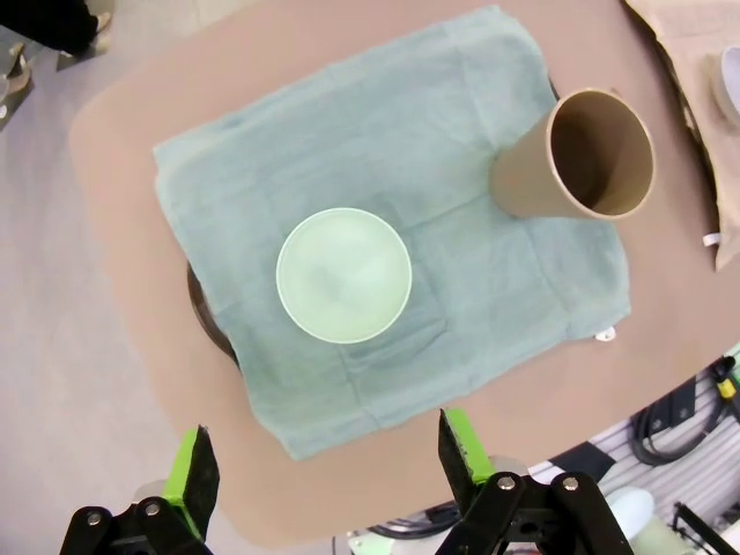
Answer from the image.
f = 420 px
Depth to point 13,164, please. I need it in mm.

1308

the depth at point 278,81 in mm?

387

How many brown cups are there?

There is one brown cup.

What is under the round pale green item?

A cloth.

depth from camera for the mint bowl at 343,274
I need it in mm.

394

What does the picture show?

A gripper with black and green fingers is above a pinkish-tan table holding a blue-green cloth, a round pale green bowl and a brown cup.

